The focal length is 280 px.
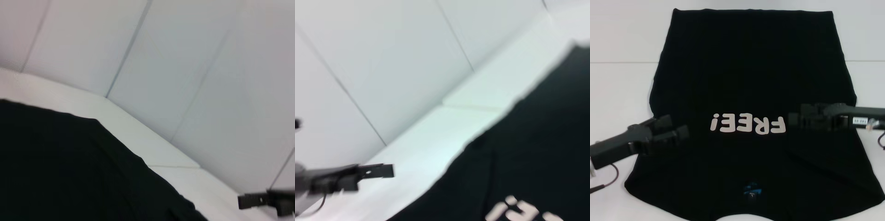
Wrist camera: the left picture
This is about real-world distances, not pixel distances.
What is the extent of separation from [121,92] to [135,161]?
0.583 meters

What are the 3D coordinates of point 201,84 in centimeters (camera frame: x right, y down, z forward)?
(20.5, -10.1, 101.5)

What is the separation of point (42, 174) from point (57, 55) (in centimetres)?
72.0

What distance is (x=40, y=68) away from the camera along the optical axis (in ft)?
3.398

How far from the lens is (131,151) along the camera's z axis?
0.720m

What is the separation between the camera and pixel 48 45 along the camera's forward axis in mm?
1017

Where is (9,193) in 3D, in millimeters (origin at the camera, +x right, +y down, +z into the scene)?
(-166, 100, 348)

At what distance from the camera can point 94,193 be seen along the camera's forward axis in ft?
1.468

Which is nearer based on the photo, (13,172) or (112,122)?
(13,172)

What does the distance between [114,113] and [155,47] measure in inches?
12.68

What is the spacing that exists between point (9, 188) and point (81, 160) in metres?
0.181

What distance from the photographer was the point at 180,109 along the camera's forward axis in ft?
3.446

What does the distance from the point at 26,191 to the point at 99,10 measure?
0.859 m

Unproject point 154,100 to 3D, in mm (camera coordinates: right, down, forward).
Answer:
(41, -49, 1116)

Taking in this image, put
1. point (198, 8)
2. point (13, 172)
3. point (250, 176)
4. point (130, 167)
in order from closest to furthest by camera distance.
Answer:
1. point (13, 172)
2. point (130, 167)
3. point (250, 176)
4. point (198, 8)

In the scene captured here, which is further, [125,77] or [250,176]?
[125,77]

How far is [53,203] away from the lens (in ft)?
1.226

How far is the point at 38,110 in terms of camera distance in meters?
0.664

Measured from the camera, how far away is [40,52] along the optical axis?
101.1 centimetres

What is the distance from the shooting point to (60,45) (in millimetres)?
1041

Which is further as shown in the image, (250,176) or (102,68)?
(102,68)

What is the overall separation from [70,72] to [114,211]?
788mm

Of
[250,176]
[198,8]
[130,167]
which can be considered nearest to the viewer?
[130,167]
